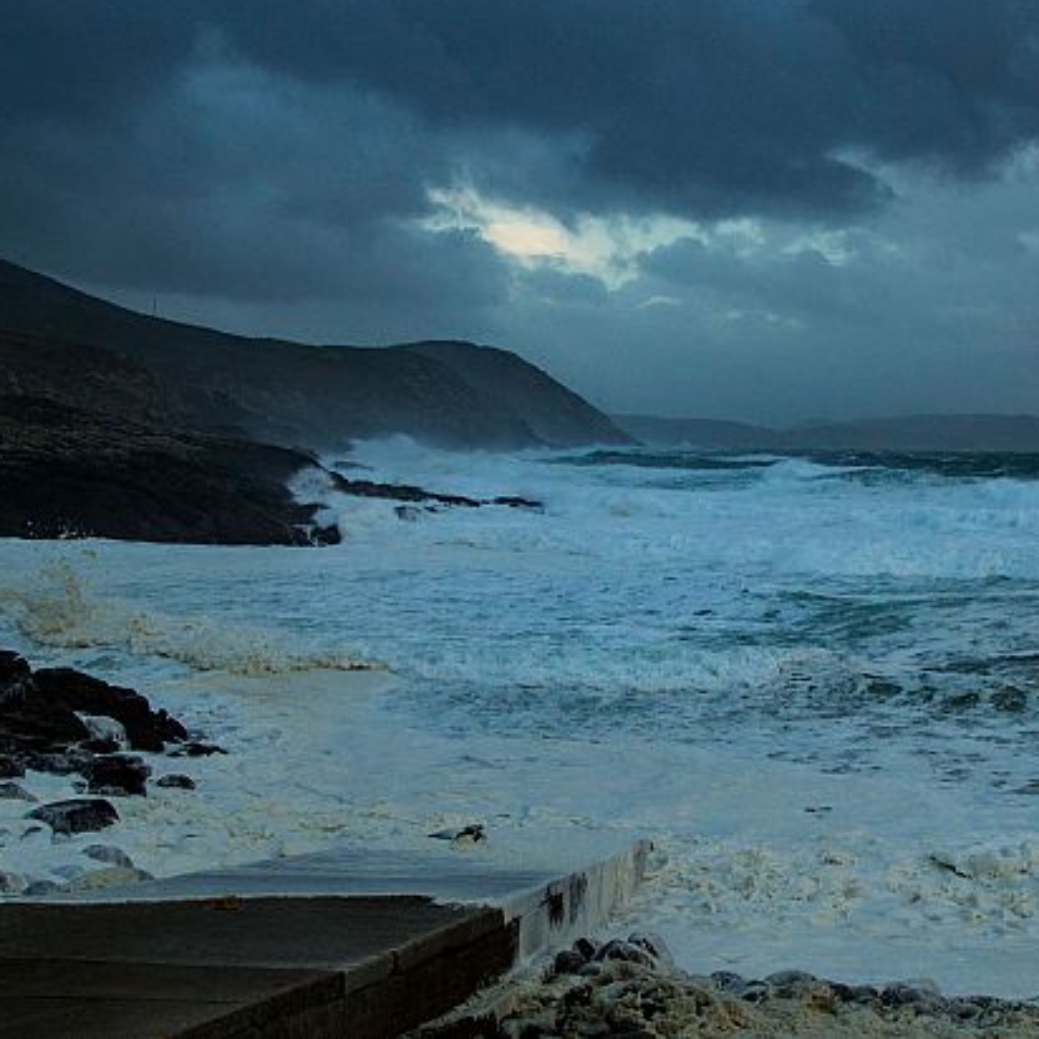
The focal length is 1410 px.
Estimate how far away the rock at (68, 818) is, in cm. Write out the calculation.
Edges: (29, 818), (119, 813)
Real size ≈ 37.5 cm
Apparent size = sqrt((119 - 29)^2 + (818 - 813)^2) = 90 px
Depth = focal length * real size / apparent size = 1410 * 37.5 / 90 = 587.5 cm
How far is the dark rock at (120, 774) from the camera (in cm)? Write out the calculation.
Edges: (82, 768), (150, 779)
Real size ≈ 33.3 cm
Apparent size = sqrt((150 - 82)^2 + (779 - 768)^2) = 69 px
Depth = focal length * real size / apparent size = 1410 * 33.3 / 69 = 680.5 cm
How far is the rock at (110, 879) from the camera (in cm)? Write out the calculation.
Edges: (68, 890), (152, 877)
Real size ≈ 29.0 cm
Apparent size = sqrt((152 - 68)^2 + (890 - 877)^2) = 85 px
Depth = focal length * real size / apparent size = 1410 * 29.0 / 85 = 481.1 cm
